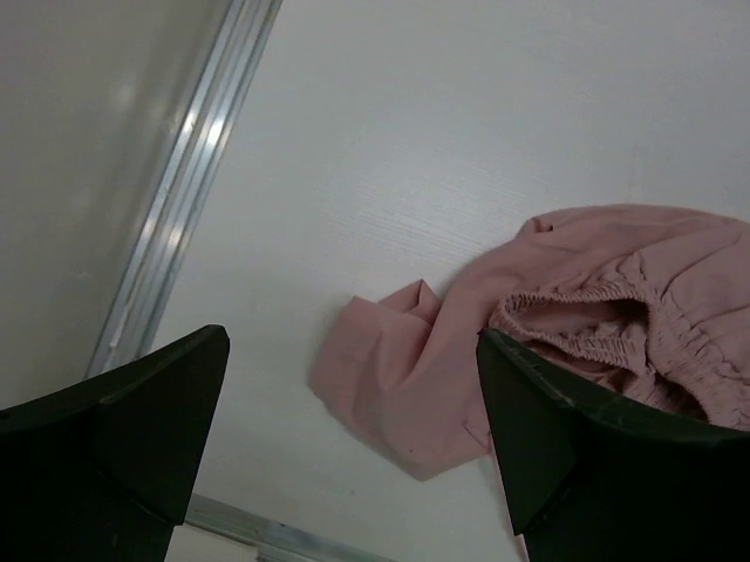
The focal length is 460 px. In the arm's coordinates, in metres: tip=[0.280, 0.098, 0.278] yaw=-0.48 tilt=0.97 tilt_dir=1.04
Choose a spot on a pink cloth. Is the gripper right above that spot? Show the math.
Pink cloth: pixel (628, 293)
Where the gripper would land: (342, 328)
Gap right in the picture: about 0.239 m
Gap up in the picture: about 0.029 m
Picture right, in the arm's axes = (cos(yaw), sin(yaw)) = (cos(-0.48), sin(-0.48)) = (0.887, -0.462)
Picture up, in the arm's axes = (-sin(yaw), cos(yaw)) = (0.462, 0.887)
Move = gap right * picture right + gap up * picture up = 0.239 * (0.887, -0.462) + 0.029 * (0.462, 0.887) = (0.225, -0.085) m
Target = tip + move = (0.280, 0.098) + (0.225, -0.085) = (0.505, 0.013) m
Distance to move = sqrt(0.225^2 + (-0.085)^2) = 0.241 m
Lined up (within 0.02 m)? 0.241 >= 0.02, so no
